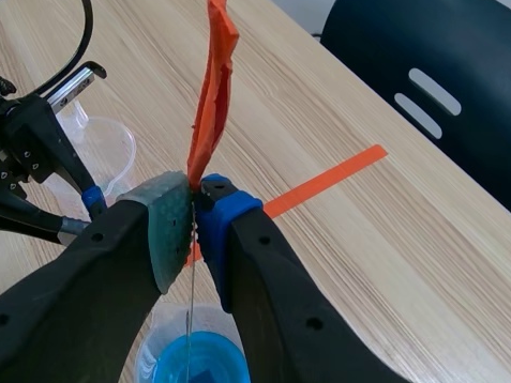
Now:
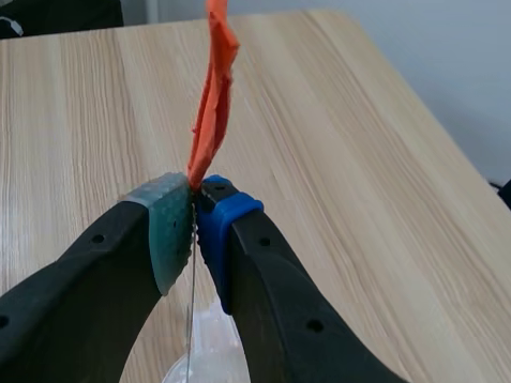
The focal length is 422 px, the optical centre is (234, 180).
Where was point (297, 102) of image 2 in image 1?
out of view
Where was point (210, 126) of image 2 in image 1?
moved
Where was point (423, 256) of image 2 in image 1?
[247, 76]
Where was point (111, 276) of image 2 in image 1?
on the gripper
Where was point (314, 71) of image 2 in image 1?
out of view
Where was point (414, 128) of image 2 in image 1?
out of view
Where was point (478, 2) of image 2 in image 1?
out of view
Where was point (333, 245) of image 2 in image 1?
[178, 82]
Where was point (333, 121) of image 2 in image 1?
[172, 2]
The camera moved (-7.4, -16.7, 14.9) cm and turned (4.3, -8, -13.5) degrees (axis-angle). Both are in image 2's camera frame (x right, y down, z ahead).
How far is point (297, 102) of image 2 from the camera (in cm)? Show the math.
In image 1: out of view, so can't triangulate
Depth ≈ 58.1 cm
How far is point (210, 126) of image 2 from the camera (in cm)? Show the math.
In image 1: it moved, so can't triangulate
Depth ≈ 10.9 cm
